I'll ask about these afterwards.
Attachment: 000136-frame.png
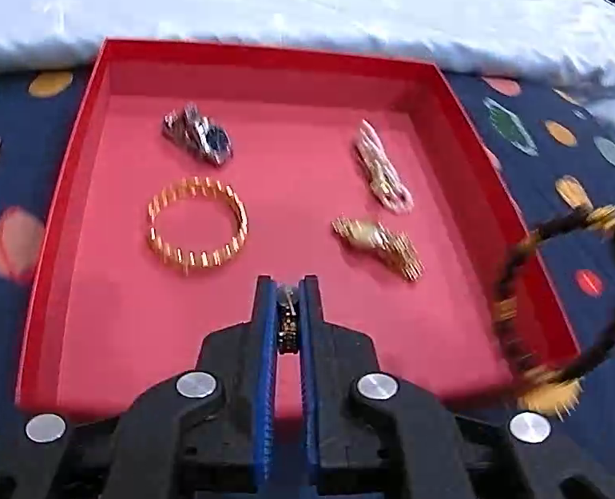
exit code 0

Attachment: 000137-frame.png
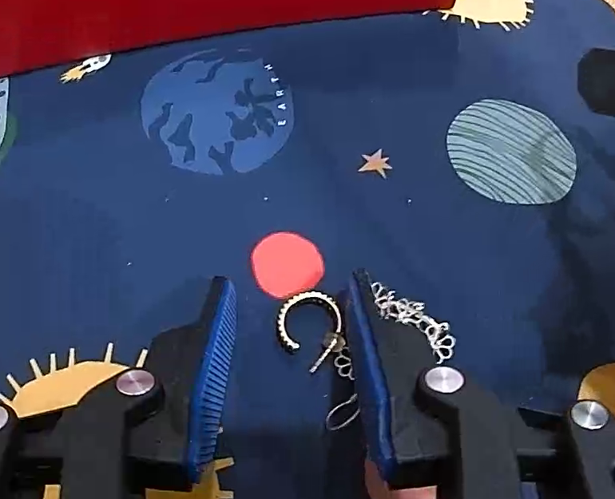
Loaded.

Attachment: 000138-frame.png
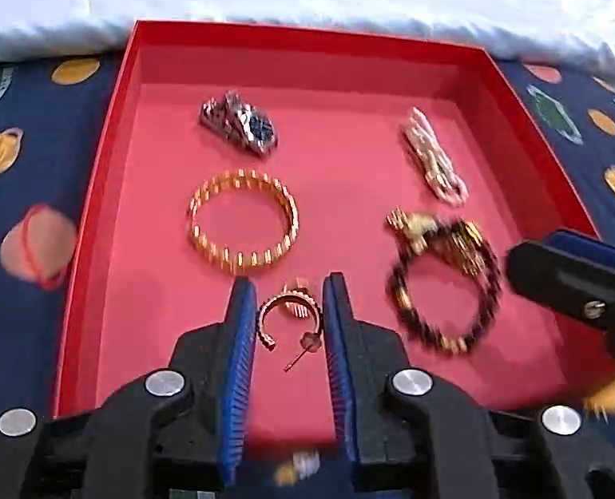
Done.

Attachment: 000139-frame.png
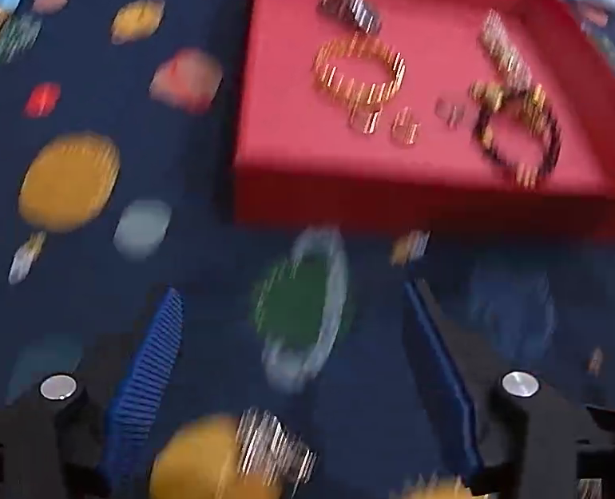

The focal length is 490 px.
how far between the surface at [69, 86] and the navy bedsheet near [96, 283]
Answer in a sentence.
As the crow flies, the surface at [69, 86] to the navy bedsheet near [96, 283] is 13.6 centimetres.
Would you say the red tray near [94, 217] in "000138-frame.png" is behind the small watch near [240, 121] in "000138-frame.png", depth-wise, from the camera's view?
No
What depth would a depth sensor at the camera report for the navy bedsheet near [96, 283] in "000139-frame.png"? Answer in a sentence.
Along the camera's viewing axis, the navy bedsheet near [96, 283] in "000139-frame.png" is 19.8 centimetres out.
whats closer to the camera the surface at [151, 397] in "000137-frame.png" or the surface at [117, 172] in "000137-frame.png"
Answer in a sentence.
Of the surface at [151, 397] in "000137-frame.png" and the surface at [117, 172] in "000137-frame.png", the one in front from the camera's view is the surface at [151, 397] in "000137-frame.png".
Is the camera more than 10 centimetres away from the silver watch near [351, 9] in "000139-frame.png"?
Yes
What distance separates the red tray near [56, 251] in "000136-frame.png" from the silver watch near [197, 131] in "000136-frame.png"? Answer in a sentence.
The red tray near [56, 251] in "000136-frame.png" and the silver watch near [197, 131] in "000136-frame.png" sit about 12.2 centimetres from each other.
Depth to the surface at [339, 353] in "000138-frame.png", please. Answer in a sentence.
The estimated depth of the surface at [339, 353] in "000138-frame.png" from the camera is 9.4 centimetres.
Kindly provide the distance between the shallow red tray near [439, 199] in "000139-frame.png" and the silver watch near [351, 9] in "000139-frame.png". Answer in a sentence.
The segment joining the shallow red tray near [439, 199] in "000139-frame.png" and the silver watch near [351, 9] in "000139-frame.png" has a length of 17.9 centimetres.
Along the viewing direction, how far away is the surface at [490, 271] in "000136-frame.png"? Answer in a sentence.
The estimated depth of the surface at [490, 271] in "000136-frame.png" from the camera is 28.0 centimetres.
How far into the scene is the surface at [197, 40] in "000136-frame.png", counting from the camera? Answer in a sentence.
The surface at [197, 40] in "000136-frame.png" has a depth from the camera of 29.6 centimetres.
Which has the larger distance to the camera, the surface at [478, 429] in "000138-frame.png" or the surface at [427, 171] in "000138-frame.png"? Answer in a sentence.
For the surface at [478, 429] in "000138-frame.png" versus the surface at [427, 171] in "000138-frame.png", the deeper object is the surface at [427, 171] in "000138-frame.png".
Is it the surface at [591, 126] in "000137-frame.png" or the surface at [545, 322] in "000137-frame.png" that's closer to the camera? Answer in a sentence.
Of the surface at [545, 322] in "000137-frame.png" and the surface at [591, 126] in "000137-frame.png", the one nearer the lens is the surface at [545, 322] in "000137-frame.png".
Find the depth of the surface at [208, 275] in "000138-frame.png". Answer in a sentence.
The surface at [208, 275] in "000138-frame.png" lies at roughly 22.9 centimetres from the camera.
